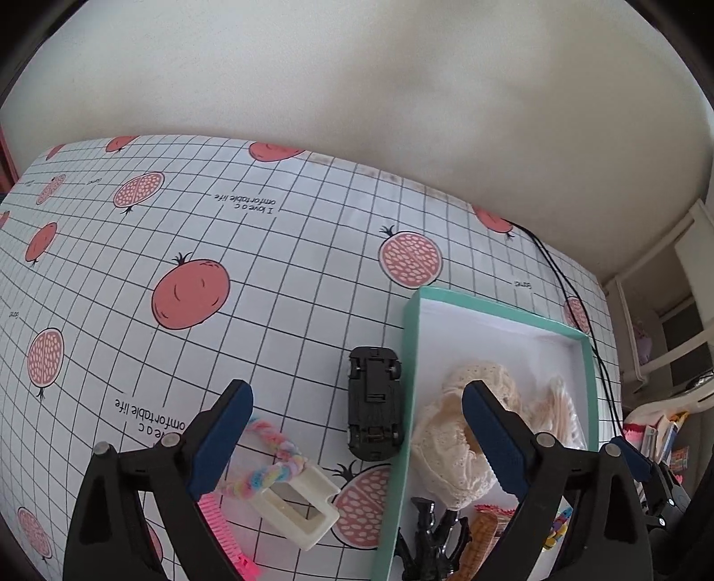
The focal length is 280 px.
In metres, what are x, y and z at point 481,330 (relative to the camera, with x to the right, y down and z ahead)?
(0.123, 0.026, 0.250)

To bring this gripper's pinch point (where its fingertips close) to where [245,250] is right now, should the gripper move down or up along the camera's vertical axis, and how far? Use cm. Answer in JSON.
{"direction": "up", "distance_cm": 8.2}

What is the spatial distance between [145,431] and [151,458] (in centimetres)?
14.8

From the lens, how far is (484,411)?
83 millimetres

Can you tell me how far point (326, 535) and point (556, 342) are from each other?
0.31m

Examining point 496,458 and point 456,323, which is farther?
point 456,323

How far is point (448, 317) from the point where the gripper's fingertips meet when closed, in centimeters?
14.6

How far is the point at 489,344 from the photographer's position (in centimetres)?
24.4

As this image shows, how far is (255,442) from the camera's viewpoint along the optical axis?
161 millimetres

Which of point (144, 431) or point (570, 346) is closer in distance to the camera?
point (144, 431)

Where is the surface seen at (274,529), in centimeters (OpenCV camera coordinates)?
(-5.7, 15.5, 13.4)

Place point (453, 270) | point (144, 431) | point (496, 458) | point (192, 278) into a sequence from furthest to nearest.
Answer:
point (453, 270)
point (192, 278)
point (144, 431)
point (496, 458)

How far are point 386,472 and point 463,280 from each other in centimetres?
20.6

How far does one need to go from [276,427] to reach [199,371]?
0.228 ft

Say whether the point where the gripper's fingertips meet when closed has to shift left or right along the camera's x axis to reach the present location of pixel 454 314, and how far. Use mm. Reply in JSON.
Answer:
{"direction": "right", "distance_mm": 93}

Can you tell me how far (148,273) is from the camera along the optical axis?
0.20 m

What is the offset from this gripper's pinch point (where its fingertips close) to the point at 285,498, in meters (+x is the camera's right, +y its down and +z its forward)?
(-0.048, 0.097, 0.017)

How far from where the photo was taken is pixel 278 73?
0.27 meters

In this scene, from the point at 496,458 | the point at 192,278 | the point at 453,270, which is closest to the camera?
the point at 496,458

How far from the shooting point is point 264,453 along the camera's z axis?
15.9 cm

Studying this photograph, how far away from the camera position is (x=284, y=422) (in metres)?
0.17

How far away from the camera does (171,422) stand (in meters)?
0.15

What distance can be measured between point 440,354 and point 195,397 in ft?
0.66

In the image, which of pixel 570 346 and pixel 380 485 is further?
pixel 570 346

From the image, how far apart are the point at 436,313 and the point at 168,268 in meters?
0.25

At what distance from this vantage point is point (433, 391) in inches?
8.29

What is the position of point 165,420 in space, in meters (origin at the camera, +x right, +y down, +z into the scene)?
(-0.139, 0.085, 0.150)
